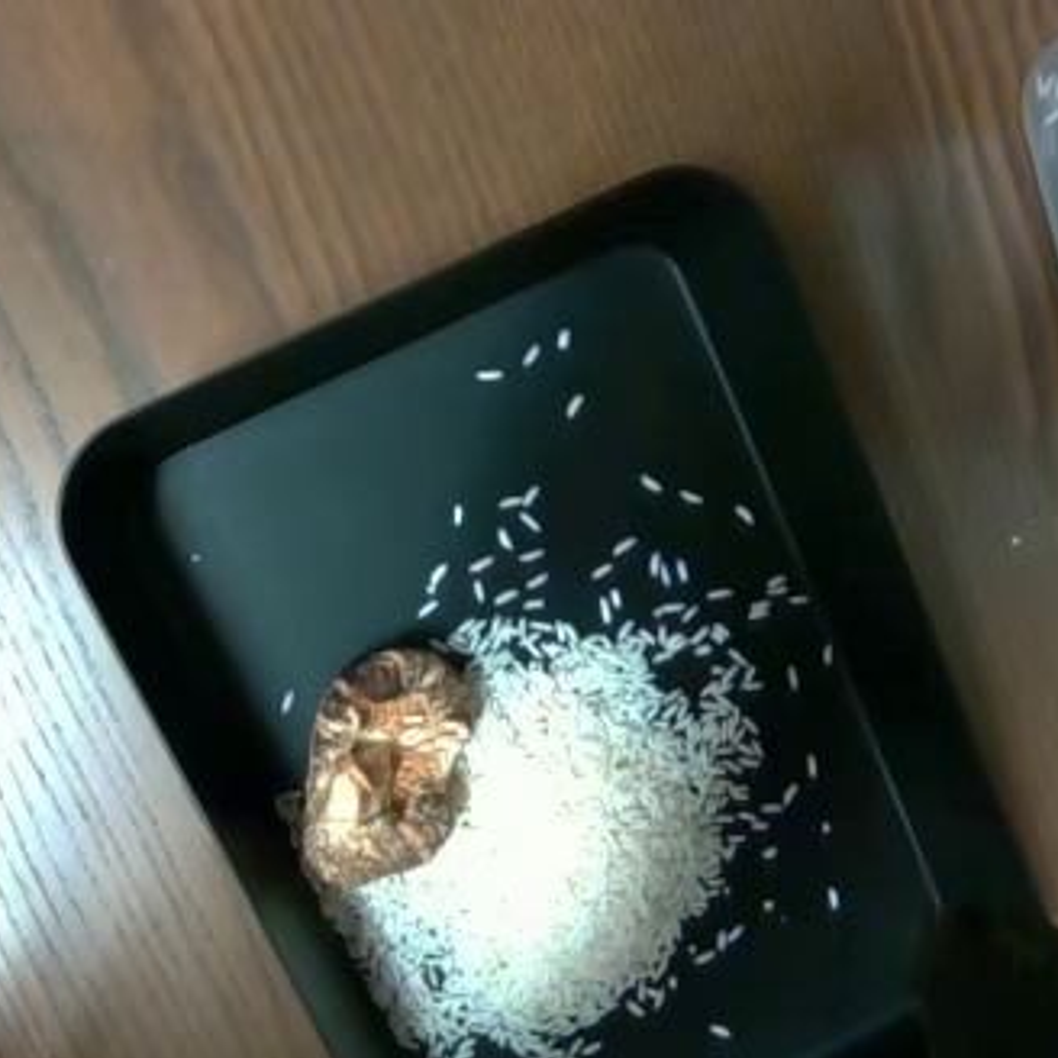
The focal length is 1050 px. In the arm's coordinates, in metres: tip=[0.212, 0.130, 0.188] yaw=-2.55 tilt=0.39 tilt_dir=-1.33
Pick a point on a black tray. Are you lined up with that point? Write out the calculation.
Black tray: at (259, 498)
Going straight down, the gripper lands at: (322, 639)
Offset right in the picture ~ -0.017 m
Offset up in the picture ~ 0.039 m
Picture right, in the arm's axes = (cos(yaw), sin(yaw)) = (cos(-2.55), sin(-2.55)) = (-0.830, -0.558)
Picture up, in the arm's axes = (-sin(yaw), cos(yaw)) = (0.558, -0.830)
Move = offset right * picture right + offset up * picture up = -0.017 * (-0.830, -0.558) + 0.039 * (0.558, -0.830) = (0.036, -0.023) m
New position = tip + move = (0.212, 0.130) + (0.036, -0.023) = (0.248, 0.107) m
Length of the move = sqrt(0.036**2 + (-0.023)**2) = 0.043 m
Lined up (within 0.02 m)? 0.043 >= 0.02, so no
